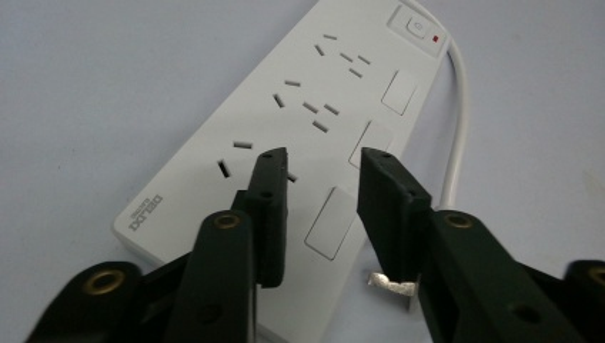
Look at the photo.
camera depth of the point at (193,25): 18.4 cm.
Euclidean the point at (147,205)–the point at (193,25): 12.2 cm.
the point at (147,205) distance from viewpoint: 11.5 cm.
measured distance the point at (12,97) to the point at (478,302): 19.2 cm.
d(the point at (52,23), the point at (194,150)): 11.4 cm.
